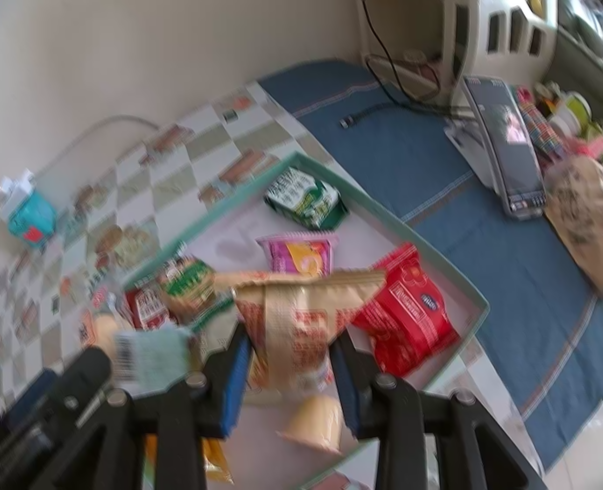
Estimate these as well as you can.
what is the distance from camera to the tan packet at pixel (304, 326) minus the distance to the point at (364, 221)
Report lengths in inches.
About -5.6 inches.

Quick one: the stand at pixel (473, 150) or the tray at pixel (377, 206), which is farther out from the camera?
The stand.

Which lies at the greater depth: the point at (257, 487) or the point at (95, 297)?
The point at (95, 297).

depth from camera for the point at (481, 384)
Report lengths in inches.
About 6.2 inches.

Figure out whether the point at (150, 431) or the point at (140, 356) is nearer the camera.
The point at (150, 431).

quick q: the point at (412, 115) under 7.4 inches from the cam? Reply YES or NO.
NO.

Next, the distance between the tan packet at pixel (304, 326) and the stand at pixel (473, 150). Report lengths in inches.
About 12.2 inches.

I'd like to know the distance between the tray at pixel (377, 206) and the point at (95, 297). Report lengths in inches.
About 10.0 inches.

